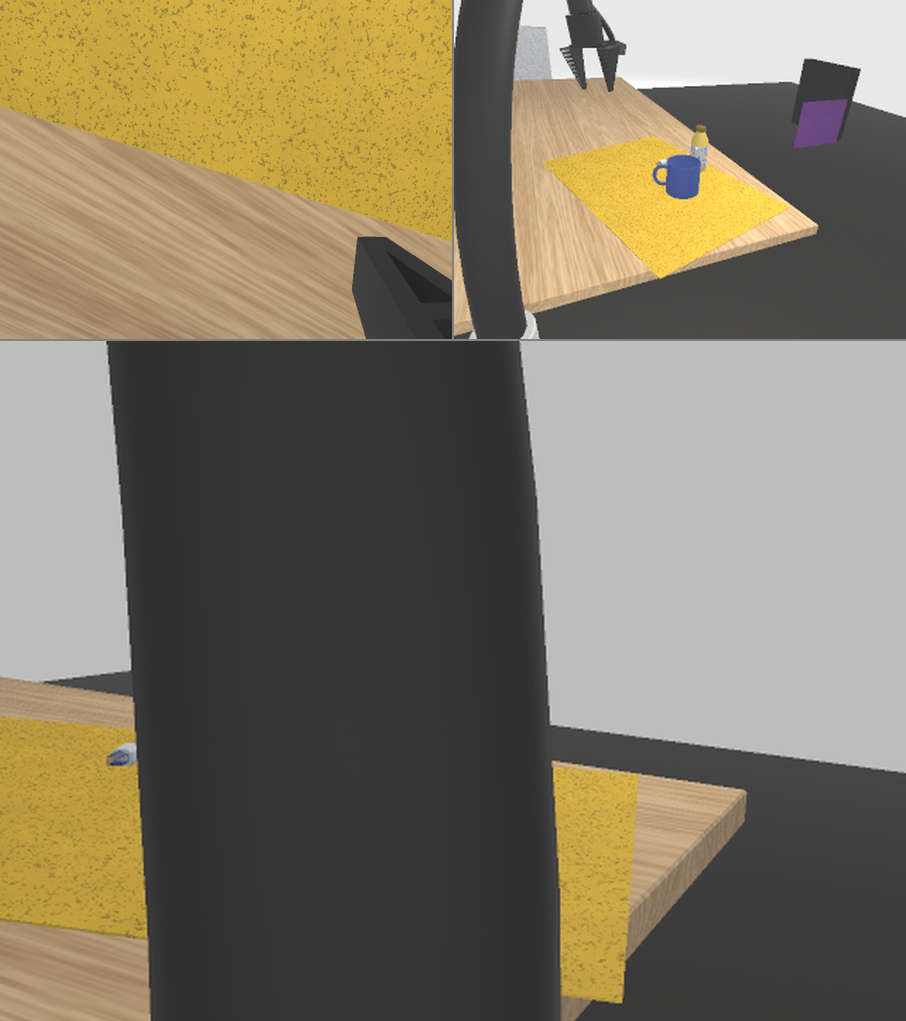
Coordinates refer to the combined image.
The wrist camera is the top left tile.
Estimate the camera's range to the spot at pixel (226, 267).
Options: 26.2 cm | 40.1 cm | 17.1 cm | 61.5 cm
40.1 cm
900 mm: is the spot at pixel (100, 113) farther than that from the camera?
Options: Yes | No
No
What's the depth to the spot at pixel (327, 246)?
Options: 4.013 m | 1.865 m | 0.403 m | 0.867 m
0.403 m
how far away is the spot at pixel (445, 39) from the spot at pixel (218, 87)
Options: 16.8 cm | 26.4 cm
16.8 cm
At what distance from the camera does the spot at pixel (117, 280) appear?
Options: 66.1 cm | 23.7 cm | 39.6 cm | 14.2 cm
39.6 cm
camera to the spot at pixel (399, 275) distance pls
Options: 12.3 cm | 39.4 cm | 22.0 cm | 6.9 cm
6.9 cm
